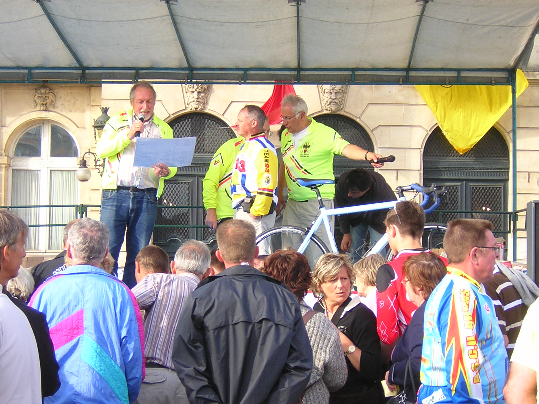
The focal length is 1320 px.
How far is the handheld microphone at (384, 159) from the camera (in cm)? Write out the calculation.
Opposite edges: (369, 161), (395, 158)
Actual span across the view ~ 19.5 cm
Span in the image = sqrt((395 - 369)**2 + (161 - 158)**2) = 26 px
Distance = focal length * actual span / span in the image = 1320 * 19.5 / 26 = 990.0 cm
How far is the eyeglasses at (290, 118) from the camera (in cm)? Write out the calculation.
Opposite edges: (280, 117), (301, 112)
Actual span across the view ~ 15.7 cm
Span in the image = sqrt((301 - 280)**2 + (117 - 112)**2) = 22 px
Distance = focal length * actual span / span in the image = 1320 * 15.7 / 22 = 942.0 cm
